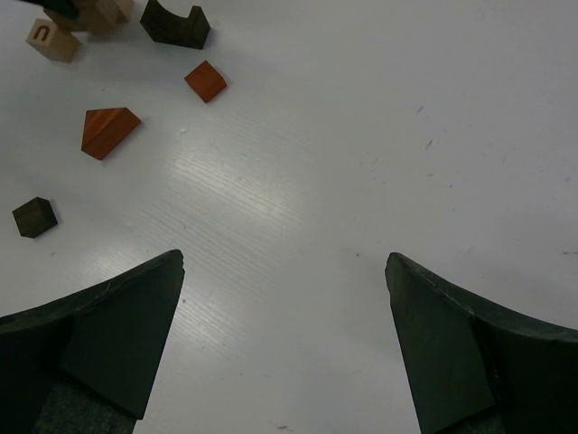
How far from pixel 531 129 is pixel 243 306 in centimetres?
30.5

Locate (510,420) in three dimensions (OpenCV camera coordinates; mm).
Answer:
(40, 39, 66)

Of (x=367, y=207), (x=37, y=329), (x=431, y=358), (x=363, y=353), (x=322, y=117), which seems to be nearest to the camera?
(x=37, y=329)

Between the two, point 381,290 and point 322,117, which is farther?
point 322,117

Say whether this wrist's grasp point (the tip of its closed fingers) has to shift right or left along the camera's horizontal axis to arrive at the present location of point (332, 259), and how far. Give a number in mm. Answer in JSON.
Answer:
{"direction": "right", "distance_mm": 38}

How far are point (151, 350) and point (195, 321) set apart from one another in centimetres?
21.0

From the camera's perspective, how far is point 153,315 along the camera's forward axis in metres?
0.120

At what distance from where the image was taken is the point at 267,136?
13.68 inches

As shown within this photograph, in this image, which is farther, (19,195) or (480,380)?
(19,195)

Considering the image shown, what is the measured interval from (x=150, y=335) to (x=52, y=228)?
12.16 inches

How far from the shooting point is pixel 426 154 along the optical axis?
0.326 m

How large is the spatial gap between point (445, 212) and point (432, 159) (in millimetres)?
50

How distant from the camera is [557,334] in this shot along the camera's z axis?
0.212 ft

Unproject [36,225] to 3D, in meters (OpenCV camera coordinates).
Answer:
(-0.253, 0.010, 0.342)

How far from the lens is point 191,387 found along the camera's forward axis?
307 mm

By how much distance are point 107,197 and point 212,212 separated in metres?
0.113

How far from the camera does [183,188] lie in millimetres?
347

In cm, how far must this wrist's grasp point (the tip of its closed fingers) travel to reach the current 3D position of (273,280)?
17.4

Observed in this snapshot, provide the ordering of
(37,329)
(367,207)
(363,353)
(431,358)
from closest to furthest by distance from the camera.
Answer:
(37,329) → (431,358) → (363,353) → (367,207)

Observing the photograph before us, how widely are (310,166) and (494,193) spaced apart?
0.166 metres

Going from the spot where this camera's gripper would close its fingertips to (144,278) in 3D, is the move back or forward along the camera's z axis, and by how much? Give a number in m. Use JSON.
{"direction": "back", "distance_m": 0.036}

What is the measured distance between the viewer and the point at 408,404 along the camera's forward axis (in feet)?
0.936

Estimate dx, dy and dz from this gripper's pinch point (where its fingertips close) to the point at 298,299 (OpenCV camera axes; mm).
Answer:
(7, 56, 163)

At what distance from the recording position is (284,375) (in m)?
0.301

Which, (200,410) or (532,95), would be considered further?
(532,95)

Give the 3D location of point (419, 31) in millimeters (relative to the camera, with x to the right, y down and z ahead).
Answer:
(123, -184, 352)

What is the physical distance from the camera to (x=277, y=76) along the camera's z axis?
360 millimetres
